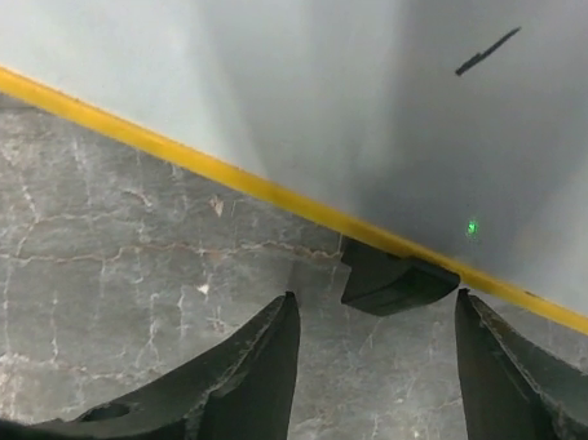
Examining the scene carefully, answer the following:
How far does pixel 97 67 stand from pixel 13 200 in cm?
3.9

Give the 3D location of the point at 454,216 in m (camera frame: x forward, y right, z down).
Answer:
(0.145, 0.043, -0.001)

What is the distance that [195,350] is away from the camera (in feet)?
0.530

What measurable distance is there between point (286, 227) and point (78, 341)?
64 mm

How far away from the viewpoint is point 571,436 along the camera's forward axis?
0.182ft

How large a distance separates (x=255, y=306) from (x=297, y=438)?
0.050 metres

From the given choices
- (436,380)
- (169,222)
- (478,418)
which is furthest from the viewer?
(436,380)

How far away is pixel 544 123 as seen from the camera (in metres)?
0.133

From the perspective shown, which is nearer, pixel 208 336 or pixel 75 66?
pixel 75 66

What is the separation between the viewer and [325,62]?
5.03 inches

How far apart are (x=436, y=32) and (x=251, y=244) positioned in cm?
7.0

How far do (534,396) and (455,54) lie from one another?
0.081 metres

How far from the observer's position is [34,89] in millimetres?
134

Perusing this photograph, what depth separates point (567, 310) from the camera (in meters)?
0.160

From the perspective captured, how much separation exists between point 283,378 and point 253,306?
0.037 metres

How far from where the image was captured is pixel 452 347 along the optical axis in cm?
16.5

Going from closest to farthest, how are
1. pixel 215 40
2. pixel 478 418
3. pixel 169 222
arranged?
pixel 478 418 < pixel 215 40 < pixel 169 222

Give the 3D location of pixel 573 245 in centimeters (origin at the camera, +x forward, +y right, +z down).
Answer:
(14.8, 7.9, 0.7)

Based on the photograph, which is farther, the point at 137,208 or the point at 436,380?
the point at 436,380

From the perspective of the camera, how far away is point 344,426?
0.175m

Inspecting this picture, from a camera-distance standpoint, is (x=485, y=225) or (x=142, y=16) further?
(x=485, y=225)

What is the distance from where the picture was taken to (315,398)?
17.0 centimetres

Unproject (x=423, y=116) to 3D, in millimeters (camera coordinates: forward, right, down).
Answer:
(133, 31, -25)
